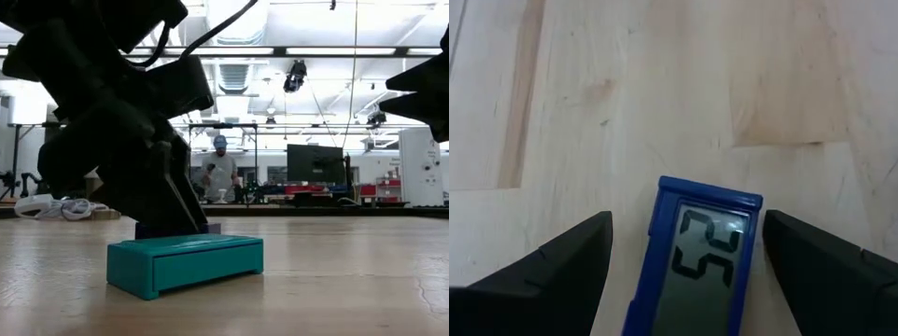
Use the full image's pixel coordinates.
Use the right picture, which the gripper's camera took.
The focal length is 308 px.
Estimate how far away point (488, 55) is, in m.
0.144
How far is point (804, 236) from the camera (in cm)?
8.3
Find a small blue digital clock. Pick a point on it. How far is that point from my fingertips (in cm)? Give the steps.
Where the fingertips would meet: pixel (691, 222), depth ≈ 11.0 cm
Small blue digital clock: pixel (698, 261), depth ≈ 9.0 cm
Forward = object depth − fingertip depth = 9.0 − 11.0 = -2.0 cm
Right of the fingertips ≈ 0.0 cm
Down from the fingertips ≈ 0.8 cm
Total distance = √(forward² + right² + down²) = √((-2.0)² + 0.0² + 0.8²) = 2.2 cm
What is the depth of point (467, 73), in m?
0.142
